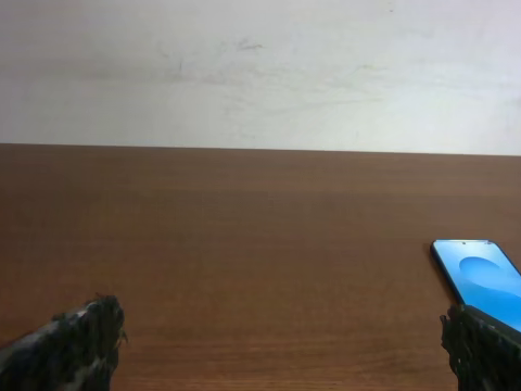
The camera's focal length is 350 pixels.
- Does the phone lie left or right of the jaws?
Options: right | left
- right
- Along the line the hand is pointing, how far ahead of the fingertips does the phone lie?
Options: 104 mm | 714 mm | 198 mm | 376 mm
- 198 mm
